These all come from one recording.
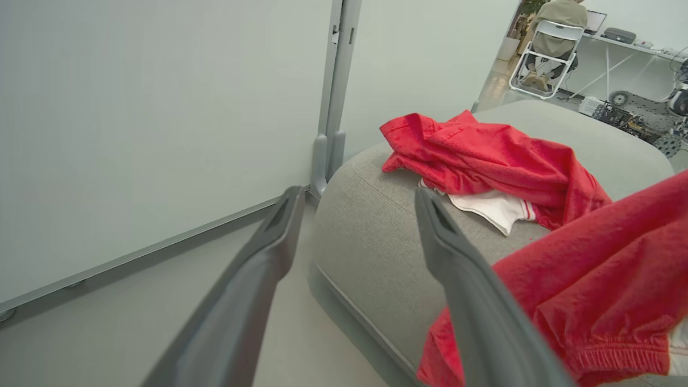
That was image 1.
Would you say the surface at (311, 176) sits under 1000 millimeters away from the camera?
yes
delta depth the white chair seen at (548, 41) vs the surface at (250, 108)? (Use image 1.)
1989 millimeters
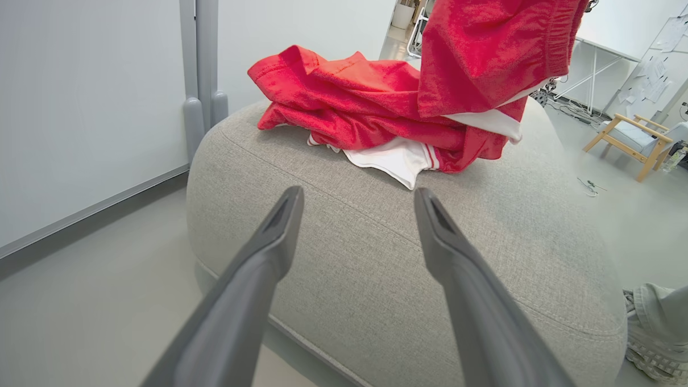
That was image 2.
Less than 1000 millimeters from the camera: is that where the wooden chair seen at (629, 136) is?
no
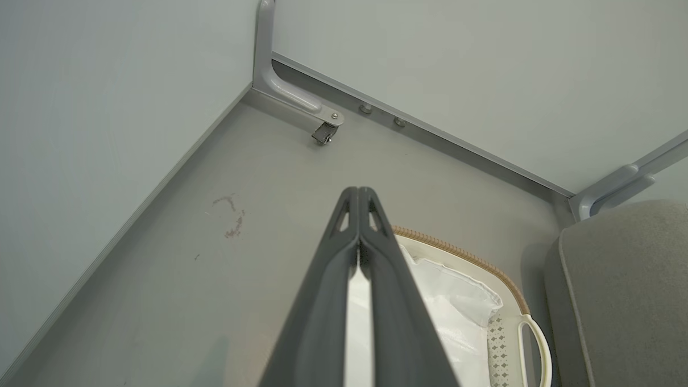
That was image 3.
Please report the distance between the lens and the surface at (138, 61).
258 millimeters
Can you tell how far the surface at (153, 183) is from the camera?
383 millimeters
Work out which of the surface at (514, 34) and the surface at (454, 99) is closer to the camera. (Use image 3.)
the surface at (514, 34)
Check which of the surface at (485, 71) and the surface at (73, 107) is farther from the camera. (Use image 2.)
the surface at (73, 107)
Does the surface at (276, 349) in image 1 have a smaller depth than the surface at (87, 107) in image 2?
no
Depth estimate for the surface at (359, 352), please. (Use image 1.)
538 millimeters
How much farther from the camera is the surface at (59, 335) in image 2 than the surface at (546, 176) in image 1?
74 millimeters
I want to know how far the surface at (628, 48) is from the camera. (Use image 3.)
464 millimeters
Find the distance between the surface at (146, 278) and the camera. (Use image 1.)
584 millimeters
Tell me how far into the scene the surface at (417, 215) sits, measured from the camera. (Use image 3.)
633 millimeters
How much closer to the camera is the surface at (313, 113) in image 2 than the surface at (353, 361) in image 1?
224 millimeters
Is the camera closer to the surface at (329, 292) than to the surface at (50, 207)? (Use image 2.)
yes
